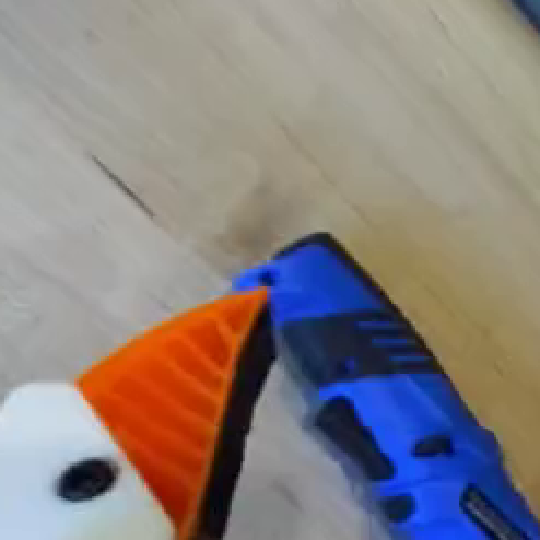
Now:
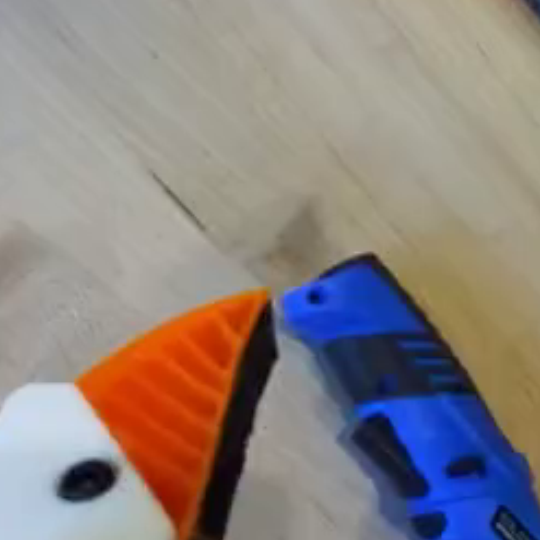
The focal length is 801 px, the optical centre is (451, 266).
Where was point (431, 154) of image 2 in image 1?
[390, 128]
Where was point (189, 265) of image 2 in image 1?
[137, 251]
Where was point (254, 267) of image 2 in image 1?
[206, 252]
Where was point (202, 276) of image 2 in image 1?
[151, 262]
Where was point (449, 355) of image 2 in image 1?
[411, 333]
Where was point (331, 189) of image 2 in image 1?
[285, 168]
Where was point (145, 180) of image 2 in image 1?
[87, 165]
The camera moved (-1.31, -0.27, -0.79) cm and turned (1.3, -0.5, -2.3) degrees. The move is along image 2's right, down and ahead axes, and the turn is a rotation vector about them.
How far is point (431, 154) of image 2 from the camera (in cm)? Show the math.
Match in image 1: (390, 128)
Lens distortion: small
Corrected for the turn = (390, 128) rotated by (-1.3, 0.5, 2.3) degrees = (402, 145)
Shift in x = 402 - 431 = -29 px
Pixels from centre = 402 - 451 = -49 px
Depth = (focal length * move right - pixels from centre * move ahead) / shift = (801 * (-1.31) - (-49) * (-0.79)) / (-29) = (-1049.31 - 38.71) / (-29) = -1088.02 / (-29) = 37.5 cm
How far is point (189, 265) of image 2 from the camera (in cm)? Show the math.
Match in image 1: (137, 251)
Lens distortion: small
Corrected for the turn = (137, 251) rotated by (-1.3, 0.5, 2.3) degrees = (146, 257)
Shift in x = 146 - 189 = -43 px
Pixels from centre = 146 - 451 = -305 px
Depth = (focal length * move right - pixels from centre * move ahead) / shift = (801 * (-1.31) - (-305) * (-0.79)) / (-43) = (-1049.31 - 240.95) / (-43) = -1290.26 / (-43) = 30.0 cm
